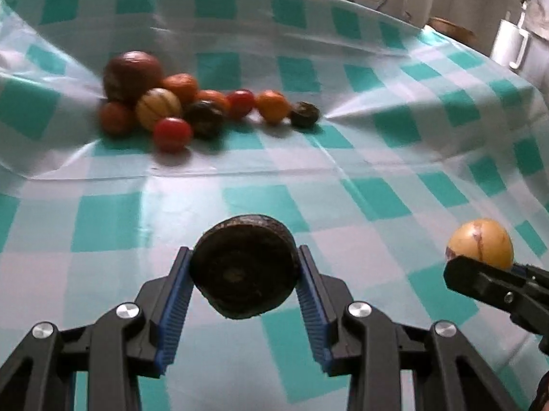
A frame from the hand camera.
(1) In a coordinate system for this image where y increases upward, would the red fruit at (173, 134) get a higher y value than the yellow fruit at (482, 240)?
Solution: yes
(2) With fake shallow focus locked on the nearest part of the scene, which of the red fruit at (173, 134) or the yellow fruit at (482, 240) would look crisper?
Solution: the yellow fruit
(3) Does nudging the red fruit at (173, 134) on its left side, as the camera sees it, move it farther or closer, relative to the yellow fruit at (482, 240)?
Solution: closer
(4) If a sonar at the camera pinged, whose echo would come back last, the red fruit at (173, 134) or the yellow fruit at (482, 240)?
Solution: the red fruit
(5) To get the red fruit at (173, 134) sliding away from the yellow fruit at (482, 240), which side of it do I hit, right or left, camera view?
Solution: right
